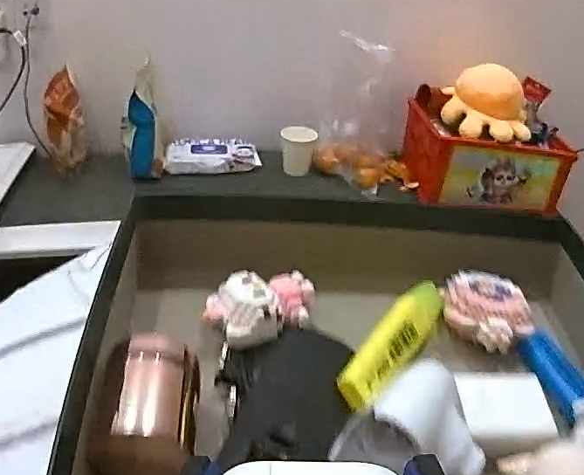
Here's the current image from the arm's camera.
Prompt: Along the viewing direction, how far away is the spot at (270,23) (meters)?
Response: 1.052 meters

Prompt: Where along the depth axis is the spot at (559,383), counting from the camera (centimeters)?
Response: 26.3 centimeters

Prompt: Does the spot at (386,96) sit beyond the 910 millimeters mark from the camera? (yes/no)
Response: Yes

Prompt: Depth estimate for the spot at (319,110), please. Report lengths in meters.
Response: 1.169 meters

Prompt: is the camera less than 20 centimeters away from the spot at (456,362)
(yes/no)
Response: No

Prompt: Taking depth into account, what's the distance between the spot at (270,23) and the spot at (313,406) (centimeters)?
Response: 97.6 centimeters

